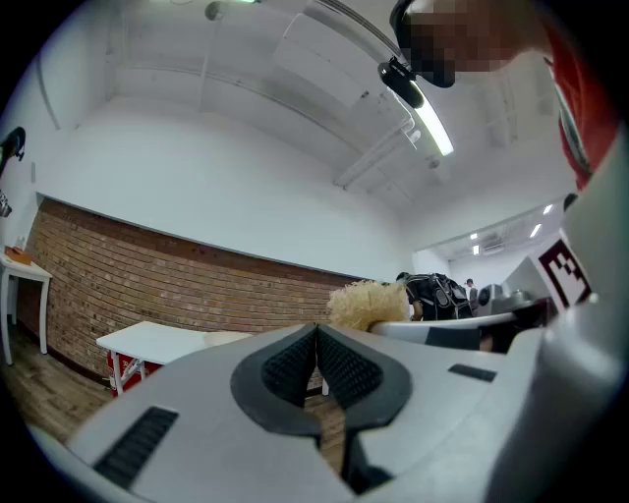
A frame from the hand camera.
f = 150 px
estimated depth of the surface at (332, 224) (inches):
77.0
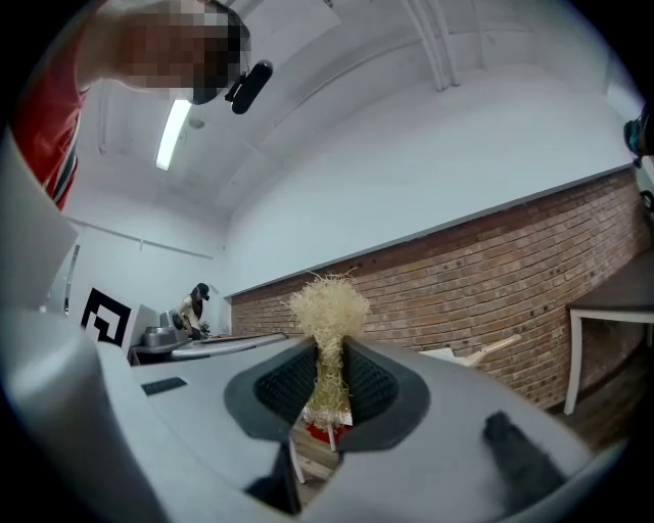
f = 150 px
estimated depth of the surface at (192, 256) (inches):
86.5
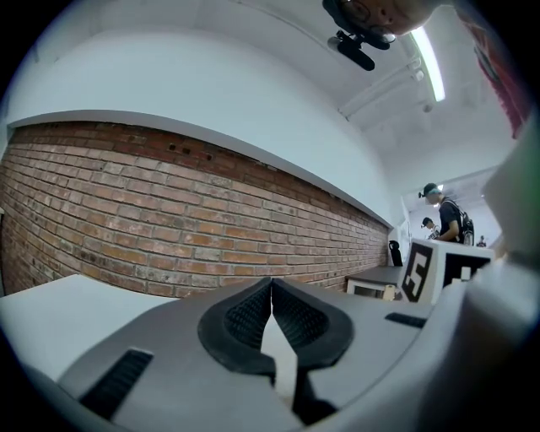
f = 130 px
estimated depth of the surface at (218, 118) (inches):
20.1
